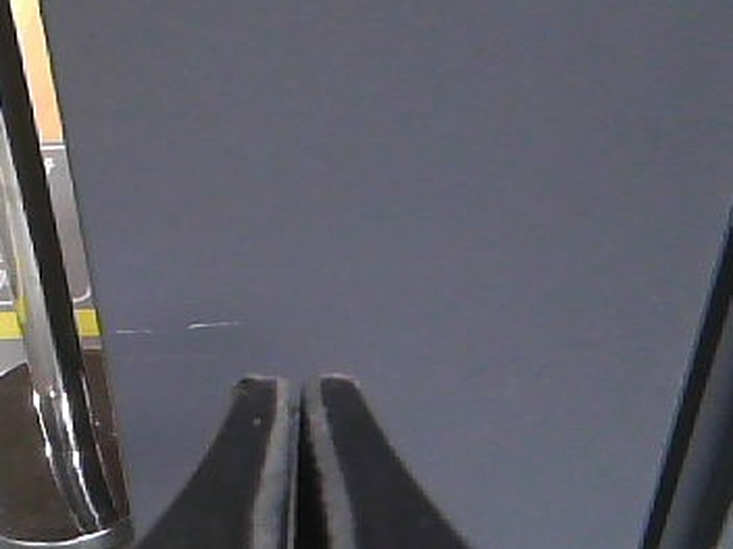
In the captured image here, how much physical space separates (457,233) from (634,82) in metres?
0.126

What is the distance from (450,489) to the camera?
72.3 centimetres

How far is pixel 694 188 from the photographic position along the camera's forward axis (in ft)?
1.874

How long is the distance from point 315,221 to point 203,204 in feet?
0.206

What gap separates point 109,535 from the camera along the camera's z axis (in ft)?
3.773

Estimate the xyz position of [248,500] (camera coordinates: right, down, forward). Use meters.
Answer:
(-0.010, 0.019, 0.089)

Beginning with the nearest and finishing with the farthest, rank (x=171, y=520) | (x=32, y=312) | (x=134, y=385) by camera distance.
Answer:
(x=171, y=520) → (x=134, y=385) → (x=32, y=312)

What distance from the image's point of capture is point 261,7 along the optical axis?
18.97 inches

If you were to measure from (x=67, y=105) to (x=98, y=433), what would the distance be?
0.802 m

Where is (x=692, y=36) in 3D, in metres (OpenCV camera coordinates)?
(0.159, -0.118, 0.511)

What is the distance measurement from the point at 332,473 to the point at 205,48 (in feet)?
1.398

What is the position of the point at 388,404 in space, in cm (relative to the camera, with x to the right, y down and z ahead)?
(1.3, 8.2, 66.4)

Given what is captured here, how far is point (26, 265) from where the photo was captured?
1.057 m

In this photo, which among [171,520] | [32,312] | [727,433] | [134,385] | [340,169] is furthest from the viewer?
[32,312]

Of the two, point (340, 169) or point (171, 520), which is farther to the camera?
point (340, 169)

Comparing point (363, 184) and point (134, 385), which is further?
point (134, 385)

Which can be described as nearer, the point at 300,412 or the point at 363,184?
the point at 300,412

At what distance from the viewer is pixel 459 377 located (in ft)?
2.146

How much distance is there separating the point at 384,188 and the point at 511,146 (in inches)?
2.78

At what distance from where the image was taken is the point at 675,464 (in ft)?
2.485

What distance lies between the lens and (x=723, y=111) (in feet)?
1.774

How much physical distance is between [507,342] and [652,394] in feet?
0.355

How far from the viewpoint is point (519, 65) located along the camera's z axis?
0.514 metres
